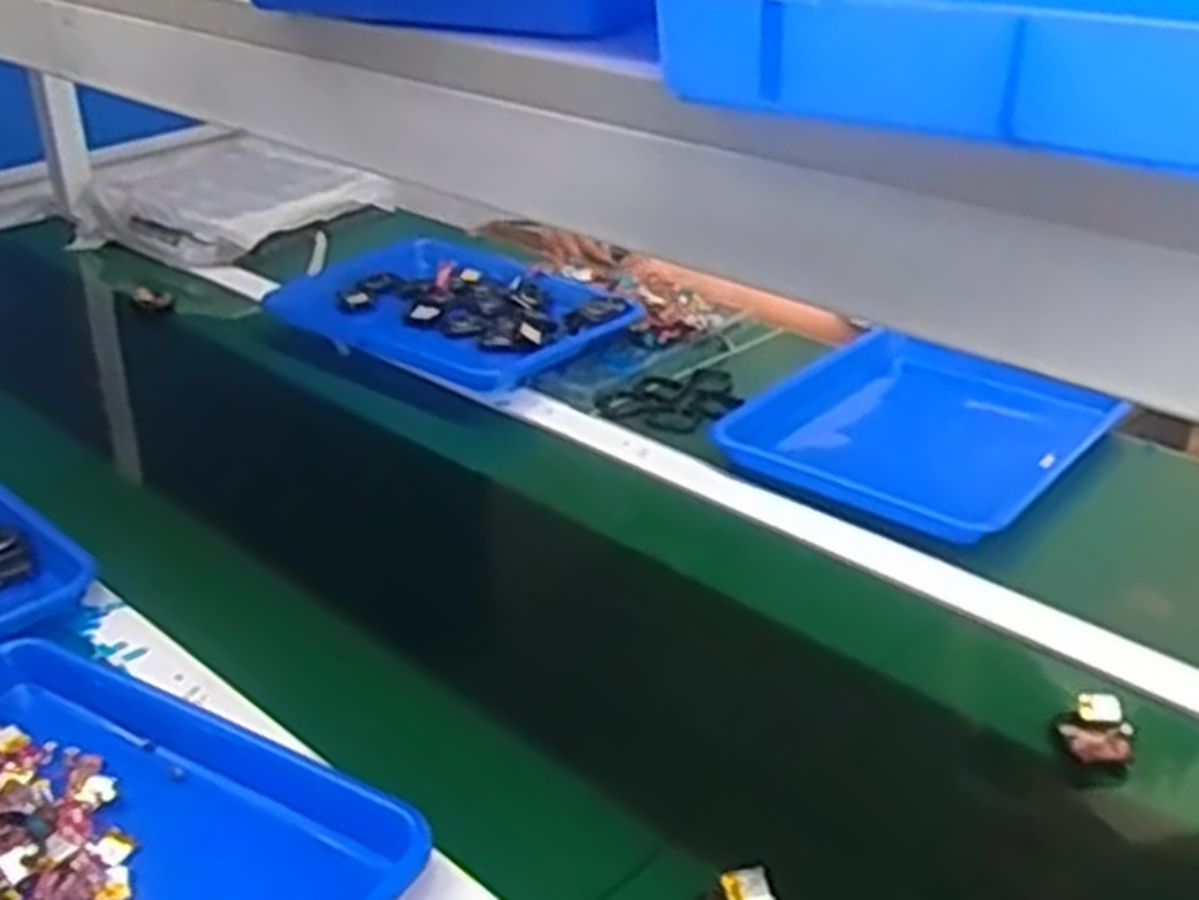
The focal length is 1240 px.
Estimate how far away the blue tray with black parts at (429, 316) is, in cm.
122.0
